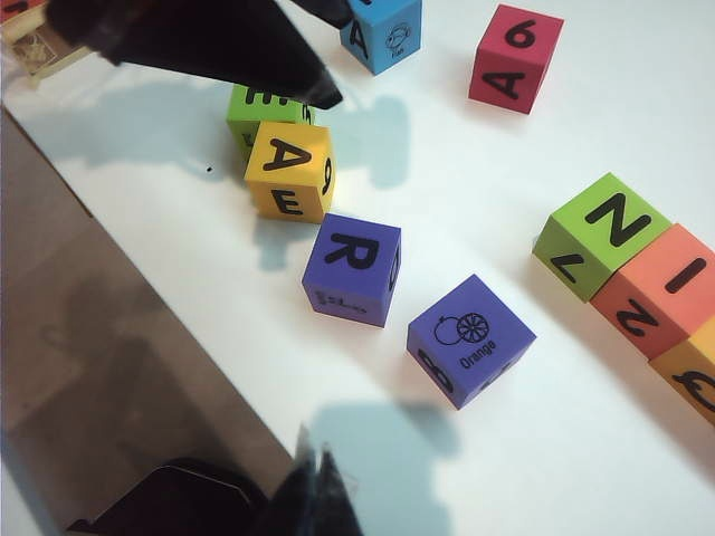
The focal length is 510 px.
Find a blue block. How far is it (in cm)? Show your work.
Position in the image: (385, 31)
Edge pixels: (340, 37), (421, 37)
Apparent size = 421 - 340 = 81 px
Physical size: about 7.1 cm
Depth = focal length * physical size / apparent size = 510 * 7.1 / 81 = 44.7 cm
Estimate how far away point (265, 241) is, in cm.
38.0
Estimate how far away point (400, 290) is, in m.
0.356
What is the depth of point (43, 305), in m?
1.209
